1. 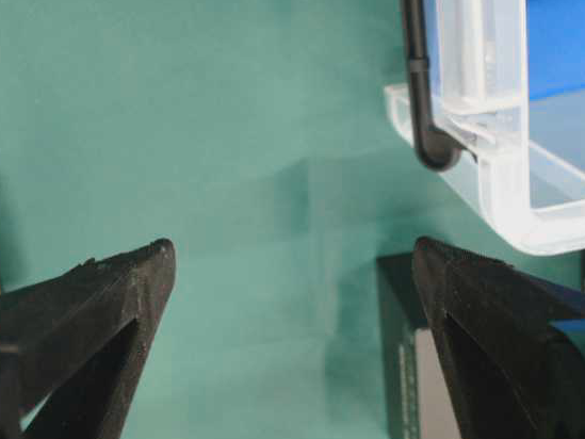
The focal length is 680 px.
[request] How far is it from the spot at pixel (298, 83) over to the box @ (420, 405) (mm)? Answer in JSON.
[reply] {"result_mm": 184}
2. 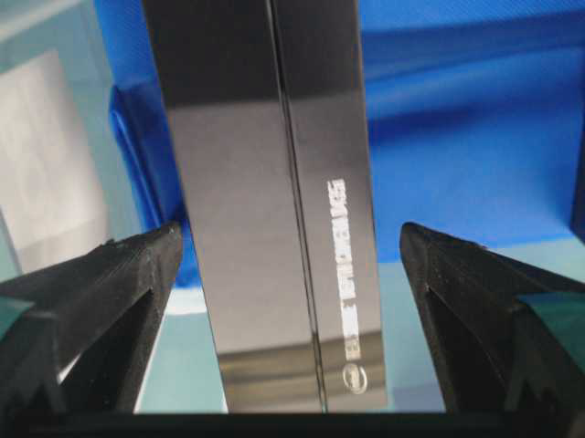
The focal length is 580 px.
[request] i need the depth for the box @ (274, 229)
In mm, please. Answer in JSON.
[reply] {"result_mm": 168}
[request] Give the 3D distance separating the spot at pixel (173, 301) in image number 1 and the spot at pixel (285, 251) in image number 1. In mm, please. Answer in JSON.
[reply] {"result_mm": 75}
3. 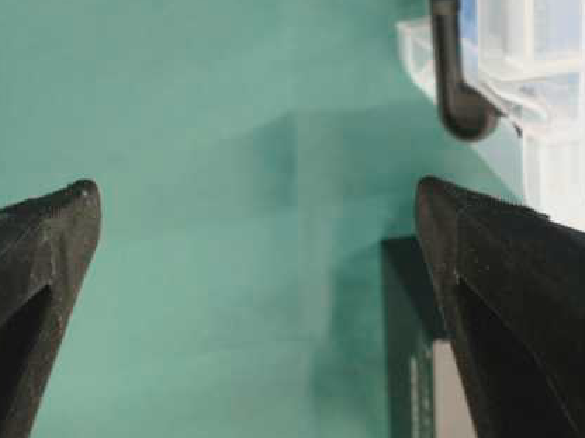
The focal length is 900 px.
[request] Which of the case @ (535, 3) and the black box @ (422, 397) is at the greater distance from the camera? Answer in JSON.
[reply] {"result": "black box"}
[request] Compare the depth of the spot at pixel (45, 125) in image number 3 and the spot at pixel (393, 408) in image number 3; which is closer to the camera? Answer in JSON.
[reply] {"result": "spot at pixel (45, 125) in image number 3"}
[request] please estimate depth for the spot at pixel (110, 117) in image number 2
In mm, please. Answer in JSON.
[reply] {"result_mm": 224}
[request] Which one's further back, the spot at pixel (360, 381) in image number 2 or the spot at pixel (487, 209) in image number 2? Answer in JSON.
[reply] {"result": "spot at pixel (487, 209) in image number 2"}
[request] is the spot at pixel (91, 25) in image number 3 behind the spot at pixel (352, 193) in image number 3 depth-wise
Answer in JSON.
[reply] {"result": false}
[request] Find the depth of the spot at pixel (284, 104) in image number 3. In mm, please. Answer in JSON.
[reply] {"result_mm": 391}
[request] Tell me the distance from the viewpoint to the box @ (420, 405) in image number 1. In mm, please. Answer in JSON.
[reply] {"result_mm": 357}
